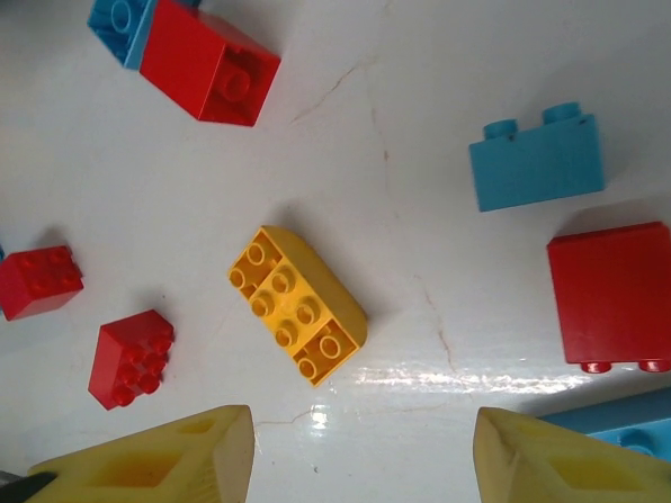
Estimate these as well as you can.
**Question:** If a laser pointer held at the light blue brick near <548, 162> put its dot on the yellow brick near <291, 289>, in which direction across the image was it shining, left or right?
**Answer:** left

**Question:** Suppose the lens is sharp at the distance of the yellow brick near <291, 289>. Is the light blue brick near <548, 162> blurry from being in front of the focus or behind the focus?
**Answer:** in front of the focus

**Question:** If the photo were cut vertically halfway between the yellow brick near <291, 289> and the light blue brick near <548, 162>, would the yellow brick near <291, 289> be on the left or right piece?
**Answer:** left

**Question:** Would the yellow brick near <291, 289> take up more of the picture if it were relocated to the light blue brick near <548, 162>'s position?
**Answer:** yes

